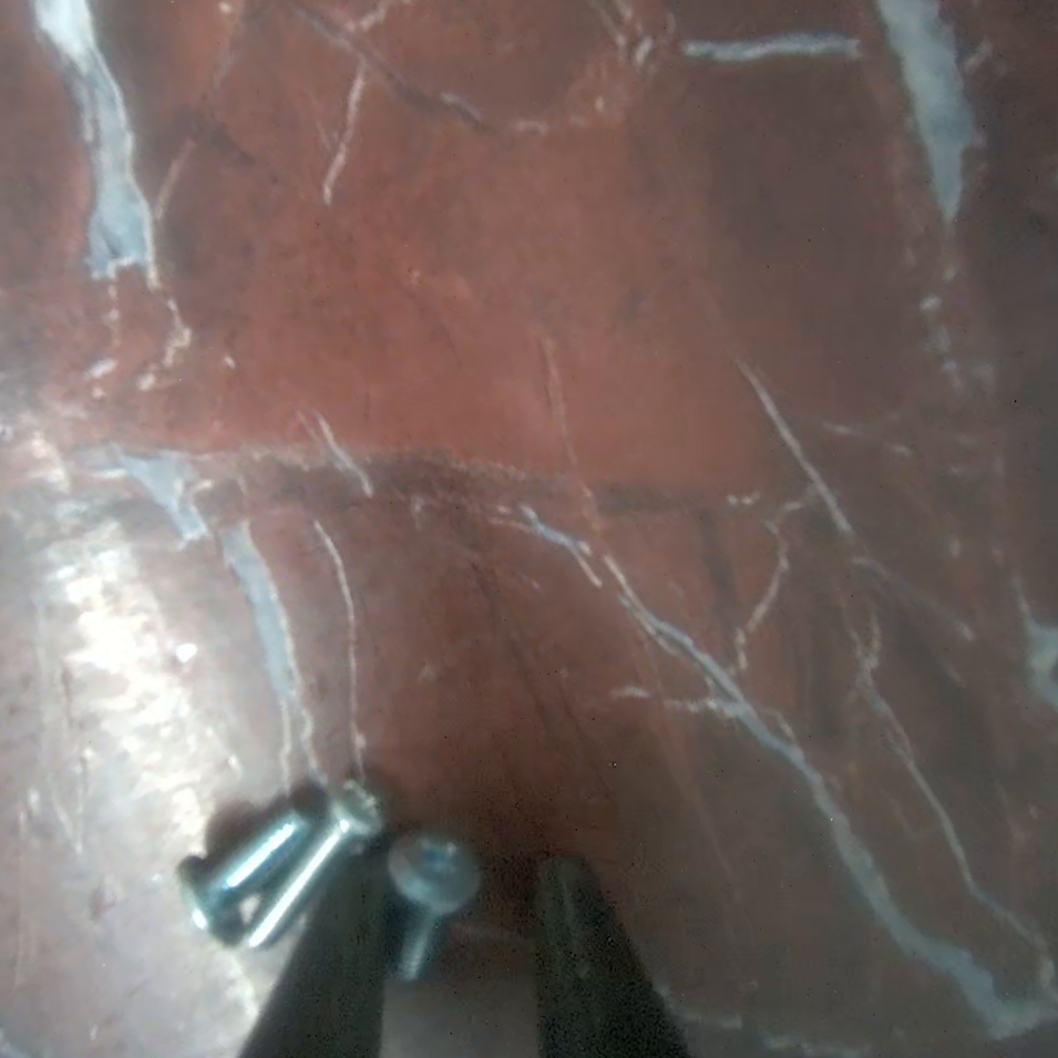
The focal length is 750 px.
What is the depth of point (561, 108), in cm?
9.4
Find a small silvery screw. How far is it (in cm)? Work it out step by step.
Position in the image: (352, 823)
Edge pixels: (252, 920), (375, 794)
Apparent size = √((375 − 252)² + (920 − 794)²) = 176 px
True size ≈ 2.1 cm
Depth = focal length × true size / apparent size = 750 × 2.1 / 176 = 8.9 cm
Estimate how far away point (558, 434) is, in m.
0.10
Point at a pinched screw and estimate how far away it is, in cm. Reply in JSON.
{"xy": [219, 883], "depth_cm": 9.5}
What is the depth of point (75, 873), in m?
0.10
